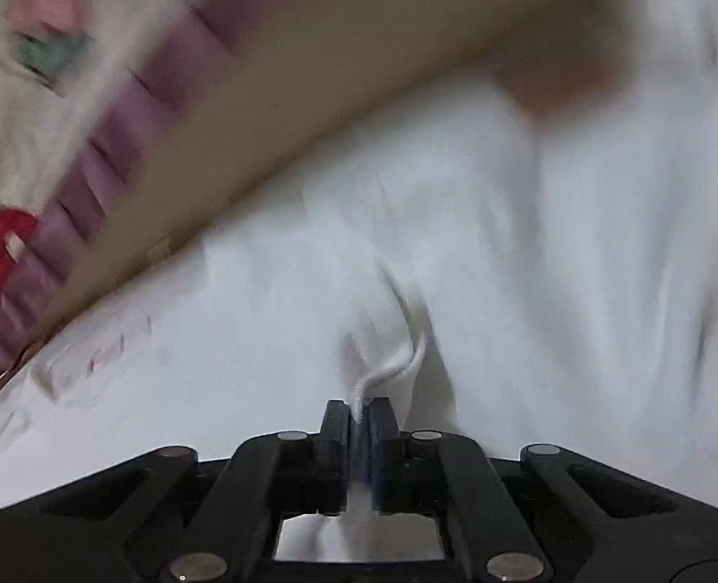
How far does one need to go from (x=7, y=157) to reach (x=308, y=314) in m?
0.27

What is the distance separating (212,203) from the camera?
379 mm

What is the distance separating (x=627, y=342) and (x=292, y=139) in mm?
264

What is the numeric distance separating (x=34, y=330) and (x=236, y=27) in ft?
1.07

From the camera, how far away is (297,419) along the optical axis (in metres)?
0.21

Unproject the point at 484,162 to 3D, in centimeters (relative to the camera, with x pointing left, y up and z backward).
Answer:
(-6.5, 6.6, -26.6)

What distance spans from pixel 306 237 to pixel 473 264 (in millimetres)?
104

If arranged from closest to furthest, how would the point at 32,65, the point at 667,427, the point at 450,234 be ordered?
the point at 667,427 → the point at 450,234 → the point at 32,65

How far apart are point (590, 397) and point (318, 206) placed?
18.6 cm

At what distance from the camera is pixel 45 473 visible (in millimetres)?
284

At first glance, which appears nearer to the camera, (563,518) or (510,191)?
(563,518)

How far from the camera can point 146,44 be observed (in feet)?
0.94

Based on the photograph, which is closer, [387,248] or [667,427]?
[667,427]

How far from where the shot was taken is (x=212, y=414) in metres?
0.24

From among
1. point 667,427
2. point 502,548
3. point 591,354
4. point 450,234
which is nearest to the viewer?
point 502,548

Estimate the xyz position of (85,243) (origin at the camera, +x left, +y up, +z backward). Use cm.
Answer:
(21.2, 3.7, -37.7)

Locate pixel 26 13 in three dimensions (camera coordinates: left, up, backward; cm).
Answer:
(21.3, 17.9, -26.2)

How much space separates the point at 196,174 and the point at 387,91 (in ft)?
0.47

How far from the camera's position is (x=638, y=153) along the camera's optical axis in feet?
0.70

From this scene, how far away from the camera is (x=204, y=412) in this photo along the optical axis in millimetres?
242

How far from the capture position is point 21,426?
0.34m

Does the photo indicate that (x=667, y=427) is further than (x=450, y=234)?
No

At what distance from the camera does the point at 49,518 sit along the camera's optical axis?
60 millimetres
